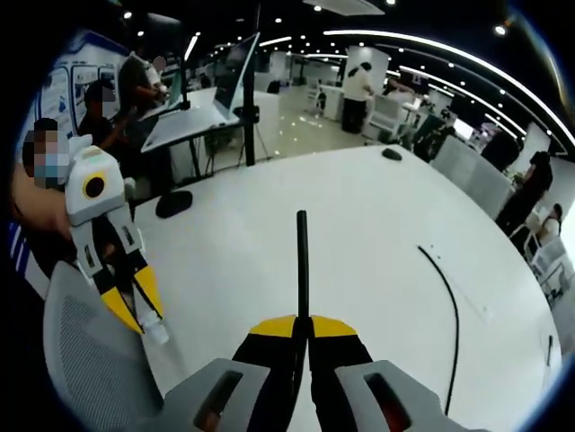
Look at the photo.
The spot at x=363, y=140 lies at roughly 3047 millimeters from the camera.
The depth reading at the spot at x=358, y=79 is 2382 millimeters.
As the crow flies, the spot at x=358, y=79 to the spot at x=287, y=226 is 3307 millimeters.
